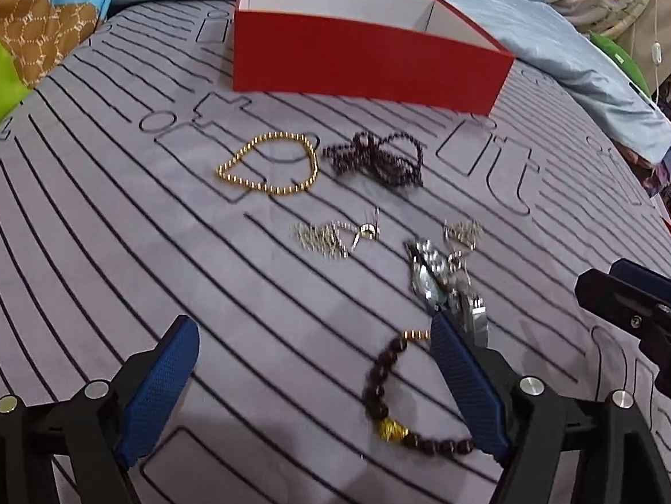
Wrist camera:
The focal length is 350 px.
In camera coordinates, the gold charm at pixel (253, 143) has a depth of 212 millimetres.
A grasp on the gold charm at pixel (253, 143) requires a jaw opening of about 52 millimetres.
The distance of the red box at pixel (310, 32) from the gold charm at pixel (253, 143) is about 89 millimetres.
From the lens, the red box at pixel (310, 32) is about 218 millimetres away.
